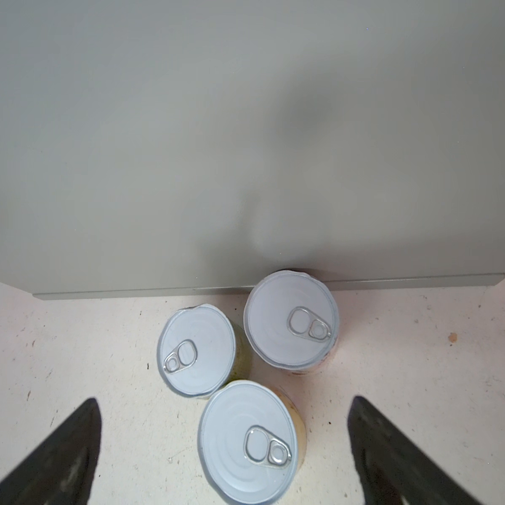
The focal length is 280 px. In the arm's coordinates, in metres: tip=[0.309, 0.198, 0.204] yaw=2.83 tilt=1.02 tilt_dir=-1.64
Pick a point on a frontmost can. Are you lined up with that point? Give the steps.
Frontmost can: at (251, 435)
Going straight down, the gripper lands at: (283, 416)
Offset right in the picture ≈ -0.025 m
Offset up in the picture ≈ -0.011 m
Picture right, in the arm's axes = (cos(yaw), sin(yaw)) = (cos(2.83), sin(2.83)) = (-0.952, 0.307)
Picture up, in the arm's axes = (-sin(yaw), cos(yaw)) = (-0.307, -0.952)
Move = offset right · picture right + offset up · picture up = -0.025 · (-0.952, 0.307) + (-0.011) · (-0.307, -0.952) = (0.027, 0.003) m
Target = tip + move = (0.309, 0.198) + (0.027, 0.003) = (0.336, 0.201) m
Distance to move = √(0.027² + 0.003²) = 0.027 m
Lined up (within 0.02 m)? 0.027 ≥ 0.02, so no
